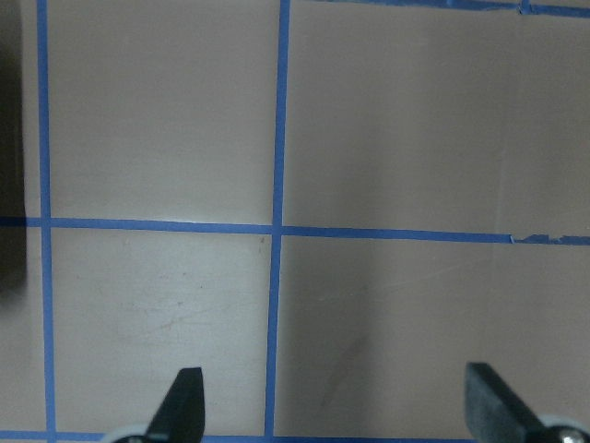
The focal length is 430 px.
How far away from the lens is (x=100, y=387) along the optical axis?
466 mm

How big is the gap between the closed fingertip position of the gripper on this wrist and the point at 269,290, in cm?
30.3

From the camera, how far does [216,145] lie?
17.27 inches

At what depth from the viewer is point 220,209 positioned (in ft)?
1.47

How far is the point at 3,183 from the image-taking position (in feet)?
1.43

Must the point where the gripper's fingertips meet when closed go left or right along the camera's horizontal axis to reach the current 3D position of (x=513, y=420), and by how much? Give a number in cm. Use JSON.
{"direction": "right", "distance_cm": 4.5}

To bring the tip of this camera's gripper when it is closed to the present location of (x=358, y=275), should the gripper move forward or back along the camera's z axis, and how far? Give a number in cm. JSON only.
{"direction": "forward", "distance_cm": 30.1}

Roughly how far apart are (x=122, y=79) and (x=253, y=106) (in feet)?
0.44

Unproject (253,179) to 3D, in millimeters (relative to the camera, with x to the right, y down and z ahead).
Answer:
(-47, -43, 445)

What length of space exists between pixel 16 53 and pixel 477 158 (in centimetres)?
48.0

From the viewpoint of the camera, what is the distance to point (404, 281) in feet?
1.52

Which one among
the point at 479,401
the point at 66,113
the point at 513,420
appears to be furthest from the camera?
the point at 66,113

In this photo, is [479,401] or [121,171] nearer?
[479,401]

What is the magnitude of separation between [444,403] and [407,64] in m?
0.38

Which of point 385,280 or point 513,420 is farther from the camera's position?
point 385,280

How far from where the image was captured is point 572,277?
47.2cm

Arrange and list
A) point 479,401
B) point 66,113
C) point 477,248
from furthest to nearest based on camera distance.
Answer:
point 477,248, point 66,113, point 479,401

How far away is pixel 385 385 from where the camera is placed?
479 millimetres

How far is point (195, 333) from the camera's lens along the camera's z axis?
18.23 inches

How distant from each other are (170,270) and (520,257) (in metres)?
0.38

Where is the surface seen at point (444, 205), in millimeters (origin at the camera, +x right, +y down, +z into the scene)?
(156, -16, 456)

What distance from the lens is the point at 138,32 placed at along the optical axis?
42.2cm

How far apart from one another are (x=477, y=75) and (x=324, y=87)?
16.0 centimetres

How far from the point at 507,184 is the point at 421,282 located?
139 mm

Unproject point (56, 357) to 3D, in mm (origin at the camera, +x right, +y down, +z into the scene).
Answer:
(-262, 148, 460)

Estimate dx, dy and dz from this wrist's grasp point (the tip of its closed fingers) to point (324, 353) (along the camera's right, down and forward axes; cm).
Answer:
(1.7, 8.9, 31.1)
